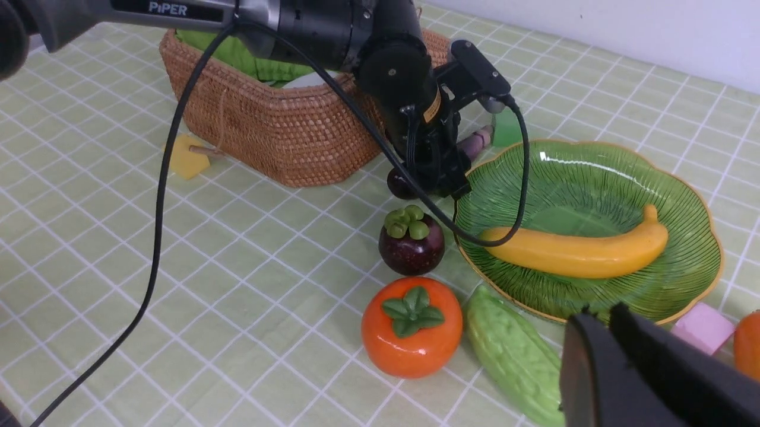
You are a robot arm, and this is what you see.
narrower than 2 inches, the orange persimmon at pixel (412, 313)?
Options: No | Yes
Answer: No
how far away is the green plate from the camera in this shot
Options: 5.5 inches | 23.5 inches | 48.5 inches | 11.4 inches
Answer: 23.5 inches
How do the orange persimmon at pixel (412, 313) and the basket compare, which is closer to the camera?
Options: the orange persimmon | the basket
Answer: the orange persimmon
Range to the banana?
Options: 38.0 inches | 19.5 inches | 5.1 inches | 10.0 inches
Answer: 19.5 inches
